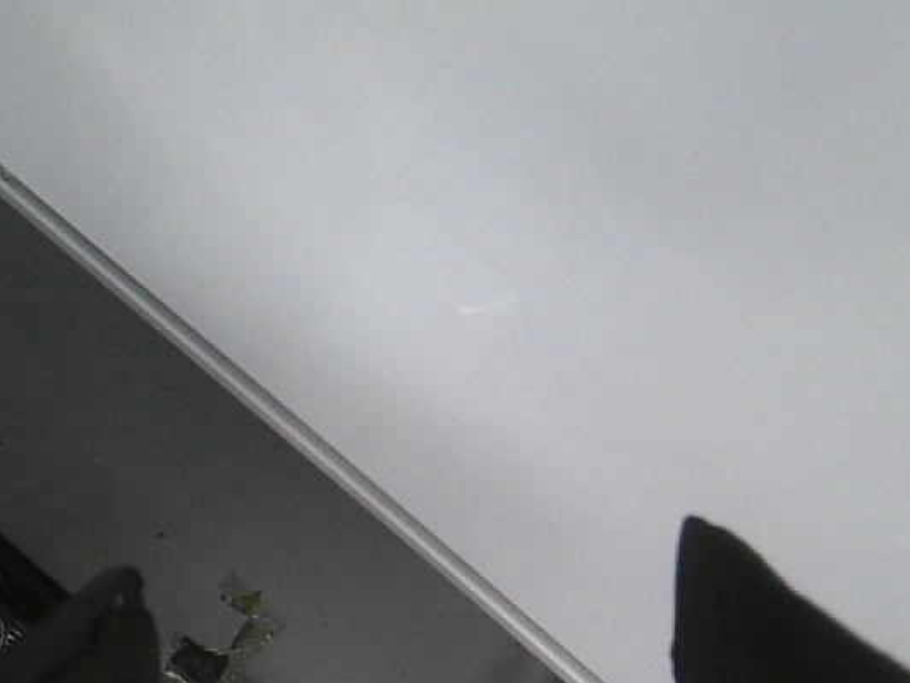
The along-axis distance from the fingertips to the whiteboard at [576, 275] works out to 23.1 cm.
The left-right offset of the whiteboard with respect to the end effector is 6.3 cm right.
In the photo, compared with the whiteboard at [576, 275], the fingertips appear lower.
